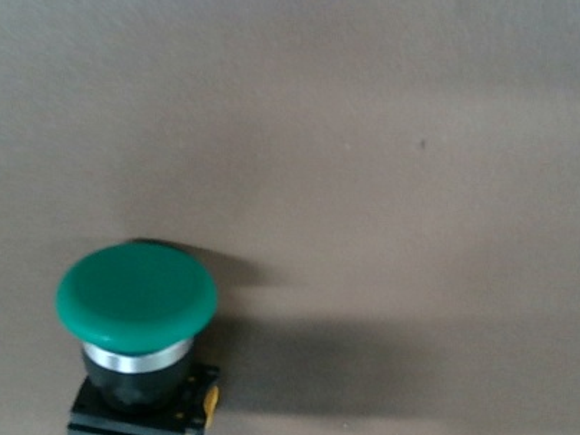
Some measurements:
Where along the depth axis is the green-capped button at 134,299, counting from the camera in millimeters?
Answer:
Roughly 135mm.
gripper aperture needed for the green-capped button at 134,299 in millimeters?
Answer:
Roughly 37mm.
